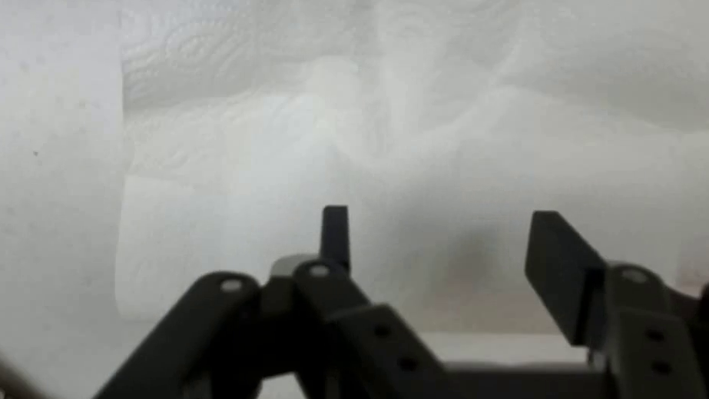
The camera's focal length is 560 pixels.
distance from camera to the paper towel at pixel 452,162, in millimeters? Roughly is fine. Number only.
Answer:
249
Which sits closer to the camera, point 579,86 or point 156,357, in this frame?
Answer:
point 156,357
